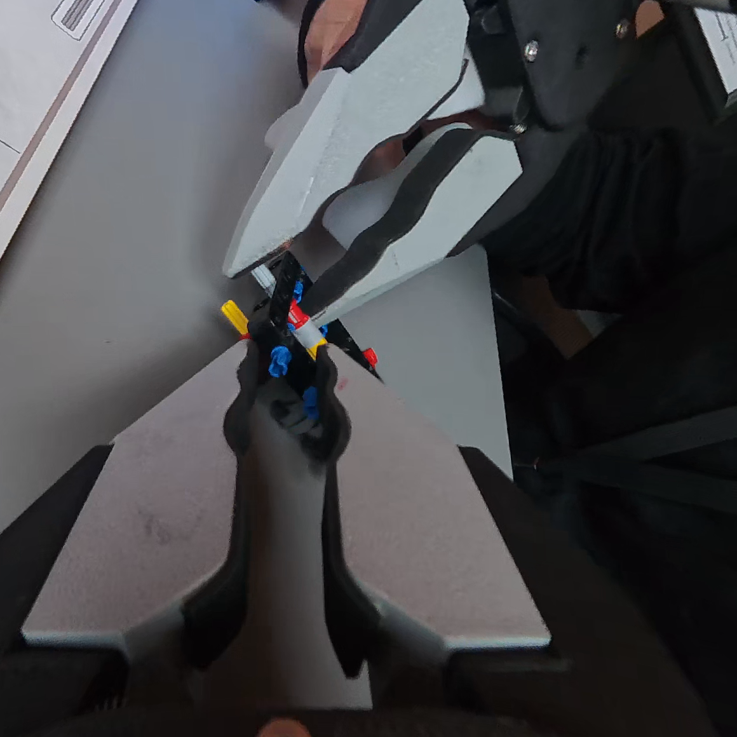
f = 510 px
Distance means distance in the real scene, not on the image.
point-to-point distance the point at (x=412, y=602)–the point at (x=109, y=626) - 3.9 centimeters
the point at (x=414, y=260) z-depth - 18.2 centimeters
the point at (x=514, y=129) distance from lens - 19.2 centimeters
